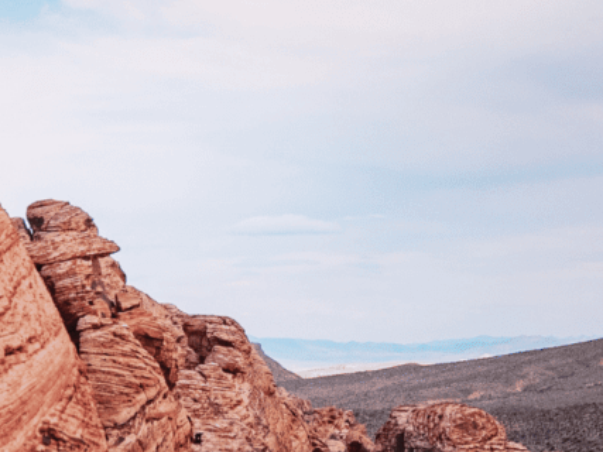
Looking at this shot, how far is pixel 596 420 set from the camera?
7345 centimetres

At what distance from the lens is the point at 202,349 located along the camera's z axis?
32.6 m

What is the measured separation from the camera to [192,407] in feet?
88.7

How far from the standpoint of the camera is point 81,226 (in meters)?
24.0

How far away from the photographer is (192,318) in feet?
111

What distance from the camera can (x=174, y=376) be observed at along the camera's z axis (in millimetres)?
23157

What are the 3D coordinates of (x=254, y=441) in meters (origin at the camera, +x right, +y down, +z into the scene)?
(-1.72, 7.87, 28.58)

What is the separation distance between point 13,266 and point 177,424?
6942 millimetres

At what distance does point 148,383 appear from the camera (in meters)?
18.9

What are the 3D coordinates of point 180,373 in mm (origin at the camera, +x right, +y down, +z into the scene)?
(-4360, 5280, 27962)

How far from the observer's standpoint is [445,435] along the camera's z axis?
34140 millimetres

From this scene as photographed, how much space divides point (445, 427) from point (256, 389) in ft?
28.4

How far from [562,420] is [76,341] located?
223 feet

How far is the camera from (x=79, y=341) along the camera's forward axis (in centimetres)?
1825

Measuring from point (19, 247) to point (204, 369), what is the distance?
1354 cm

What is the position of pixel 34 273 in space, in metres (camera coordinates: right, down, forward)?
(-5.79, 1.03, 16.92)

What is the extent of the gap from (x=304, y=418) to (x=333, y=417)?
7.22 m
